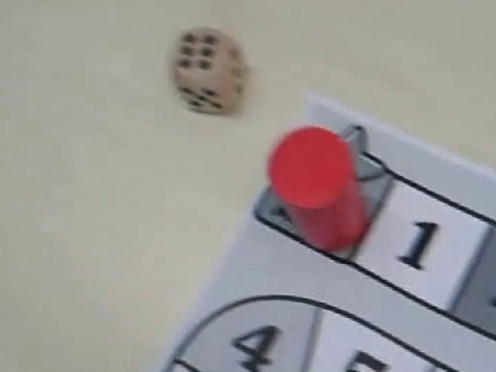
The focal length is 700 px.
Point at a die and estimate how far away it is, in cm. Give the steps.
Pixel: (206, 60)
Edge pixels: (204, 113), (212, 29)
Apparent size = √((212 - 204)² + (113 - 29)²) = 84 px
Physical size ≈ 3.9 cm
Depth = focal length · physical size / apparent size = 700 · 3.9 / 84 = 32.5 cm
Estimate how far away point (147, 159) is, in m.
0.348
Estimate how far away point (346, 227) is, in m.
0.296
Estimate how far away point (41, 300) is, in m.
0.337
